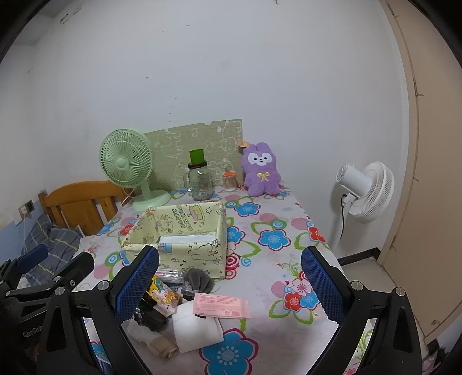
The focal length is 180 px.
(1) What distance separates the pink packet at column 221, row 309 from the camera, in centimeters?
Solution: 23.7cm
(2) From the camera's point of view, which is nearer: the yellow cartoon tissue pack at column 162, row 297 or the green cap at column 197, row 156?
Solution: the yellow cartoon tissue pack
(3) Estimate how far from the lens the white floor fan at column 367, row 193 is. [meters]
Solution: 0.585m
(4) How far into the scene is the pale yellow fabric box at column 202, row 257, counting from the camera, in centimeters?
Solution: 29.6cm
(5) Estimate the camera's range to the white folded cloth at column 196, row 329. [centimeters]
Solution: 20.7cm
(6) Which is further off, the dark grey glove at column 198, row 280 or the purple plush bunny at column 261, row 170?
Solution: the purple plush bunny
